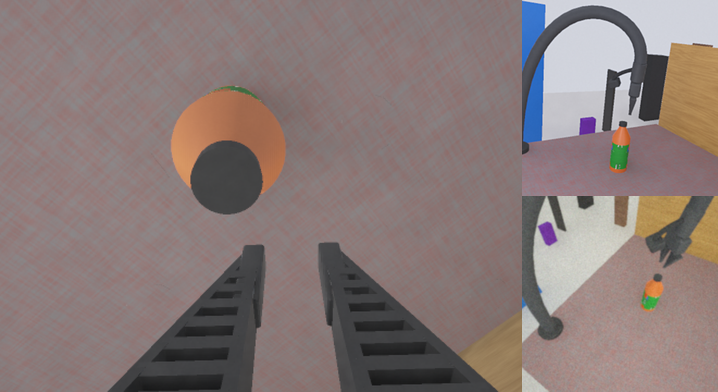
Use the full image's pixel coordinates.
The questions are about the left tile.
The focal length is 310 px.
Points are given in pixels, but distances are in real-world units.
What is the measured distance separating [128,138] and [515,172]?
0.435 m

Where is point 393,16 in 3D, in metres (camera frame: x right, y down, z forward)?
(0.124, -0.167, 0.278)

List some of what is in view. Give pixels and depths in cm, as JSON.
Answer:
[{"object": "bottle", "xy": [229, 162], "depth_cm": 12.8}]

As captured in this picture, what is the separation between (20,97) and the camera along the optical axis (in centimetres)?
28.6

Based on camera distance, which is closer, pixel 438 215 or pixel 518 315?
pixel 438 215

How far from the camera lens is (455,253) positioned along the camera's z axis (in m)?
0.381

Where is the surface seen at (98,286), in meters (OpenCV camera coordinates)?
(-0.180, 0.101, 0.360)

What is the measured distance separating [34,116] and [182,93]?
0.131 m

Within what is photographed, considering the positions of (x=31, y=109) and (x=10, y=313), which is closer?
(x=31, y=109)

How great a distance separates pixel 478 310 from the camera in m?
0.421

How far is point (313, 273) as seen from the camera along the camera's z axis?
0.375m

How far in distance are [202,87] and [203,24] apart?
0.171 feet

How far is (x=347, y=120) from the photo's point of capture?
31.0 cm

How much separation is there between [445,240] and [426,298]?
9.0cm

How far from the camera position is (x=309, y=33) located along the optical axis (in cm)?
27.9

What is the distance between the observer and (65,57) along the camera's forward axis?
276 mm

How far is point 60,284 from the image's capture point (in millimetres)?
356
